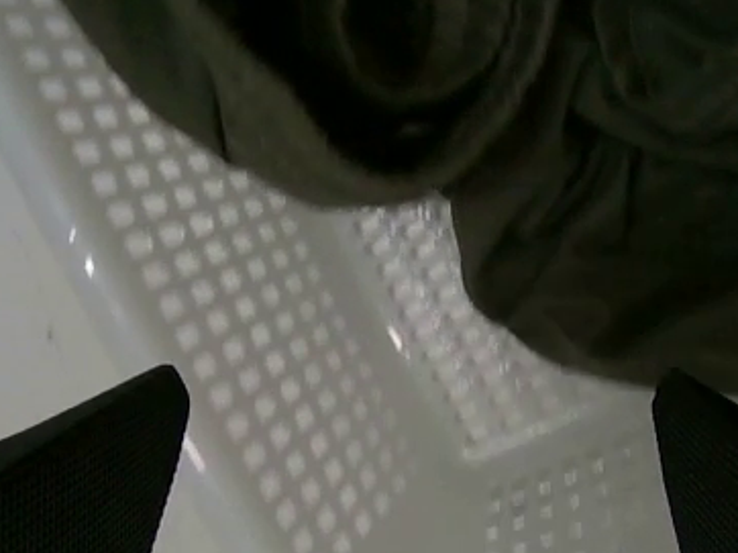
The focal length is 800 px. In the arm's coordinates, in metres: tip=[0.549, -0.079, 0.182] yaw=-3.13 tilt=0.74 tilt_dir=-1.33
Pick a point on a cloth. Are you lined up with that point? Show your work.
Cloth: at (580, 13)
Spot straight below the gripper: (510, 278)
Offset right in the image ≈ 0.023 m
Offset up in the image ≈ 0.082 m
Image right, in the arm's axes = (cos(yaw), sin(yaw)) = (cos(-3.13), sin(-3.13)) = (-1.000, -0.012)
Image up, in the arm's axes = (-sin(yaw), cos(yaw)) = (0.012, -1.000)
Move = offset right × image right + offset up × image up = 0.023 × (-1.000, -0.012) + 0.082 × (0.012, -1.000) = (-0.022, -0.082) m
New position = tip + move = (0.549, -0.079) + (-0.022, -0.082) = (0.527, -0.161) m
Distance to move = √((-0.022)² + (-0.082)²) = 0.085 m
Lined up (within 0.02 m)? 0.085 ≥ 0.02, so no
